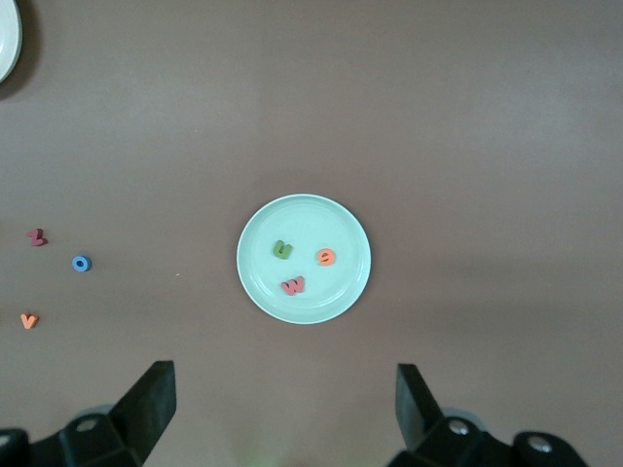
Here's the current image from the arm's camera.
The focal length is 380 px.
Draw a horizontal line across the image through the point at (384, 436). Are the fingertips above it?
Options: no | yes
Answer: yes
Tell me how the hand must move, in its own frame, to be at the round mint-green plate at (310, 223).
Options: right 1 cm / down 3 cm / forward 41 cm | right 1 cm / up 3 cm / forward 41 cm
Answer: right 1 cm / up 3 cm / forward 41 cm
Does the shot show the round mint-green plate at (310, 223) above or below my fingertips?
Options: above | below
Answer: above
